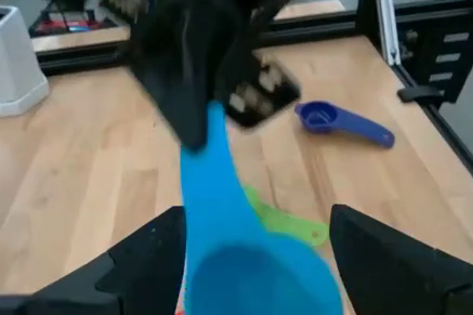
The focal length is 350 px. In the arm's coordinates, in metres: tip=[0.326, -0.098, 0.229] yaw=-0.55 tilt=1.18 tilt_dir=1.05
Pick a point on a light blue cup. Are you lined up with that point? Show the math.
Light blue cup: at (257, 287)
Where the gripper would land, going straight down: (262, 310)
Gap right in the image ≈ -0.001 m
Gap up in the image ≈ 0.008 m
Image right, in the arm's axes = (cos(yaw), sin(yaw)) = (cos(-0.55), sin(-0.55)) = (0.853, -0.523)
Image up, in the arm's axes = (-sin(yaw), cos(yaw)) = (0.523, 0.853)
Move = gap right × image right + gap up × image up = -0.001 × (0.853, -0.523) + 0.008 × (0.523, 0.853) = (0.003, 0.007) m
Goal = tip + move = (0.326, -0.098) + (0.003, 0.007) = (0.329, -0.091) m
Distance to move = √(0.003² + 0.007²) = 0.008 m
Lined up (within 0.02 m)? 0.008 < 0.02, so yes
